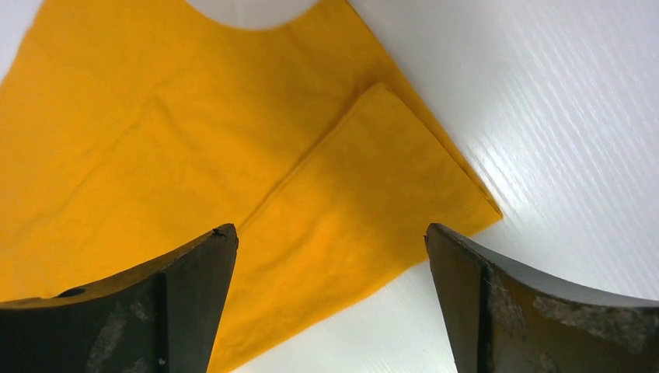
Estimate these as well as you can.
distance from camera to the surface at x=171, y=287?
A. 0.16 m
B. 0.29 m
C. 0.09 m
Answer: C. 0.09 m
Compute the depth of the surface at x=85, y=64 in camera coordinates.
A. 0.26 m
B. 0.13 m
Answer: A. 0.26 m
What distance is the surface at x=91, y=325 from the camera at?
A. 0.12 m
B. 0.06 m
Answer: B. 0.06 m
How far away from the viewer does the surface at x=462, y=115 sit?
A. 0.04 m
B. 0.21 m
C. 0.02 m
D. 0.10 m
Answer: B. 0.21 m
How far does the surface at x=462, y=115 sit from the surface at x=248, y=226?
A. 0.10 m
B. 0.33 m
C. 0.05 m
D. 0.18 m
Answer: D. 0.18 m
